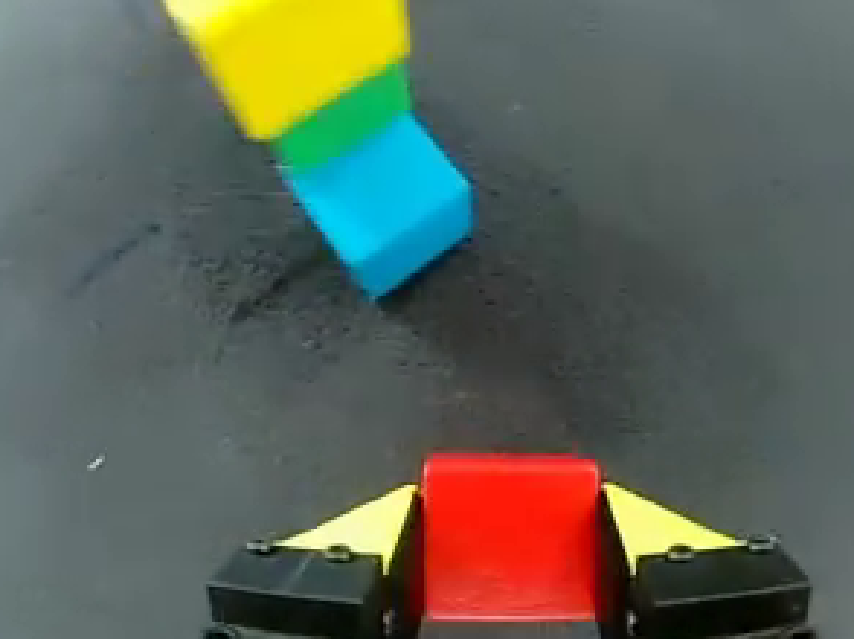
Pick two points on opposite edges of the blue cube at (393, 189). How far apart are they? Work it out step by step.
Actual size ≈ 3.1 cm
Endpoints: (325, 239), (443, 154)
Apparent size = √((443 − 325)² + (239 − 154)²) = 145 px
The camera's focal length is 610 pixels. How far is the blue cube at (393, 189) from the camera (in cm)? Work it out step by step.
Depth = focal length × actual size / apparent size = 610 × 3.1 / 145 = 13.0 cm
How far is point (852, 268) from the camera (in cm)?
16.3
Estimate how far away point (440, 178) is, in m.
0.129
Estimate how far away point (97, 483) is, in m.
0.130
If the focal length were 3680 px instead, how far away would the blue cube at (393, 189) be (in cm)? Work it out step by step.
Depth = focal length × actual size / apparent size = 3680 × 3.1 / 145 = 78.7 cm
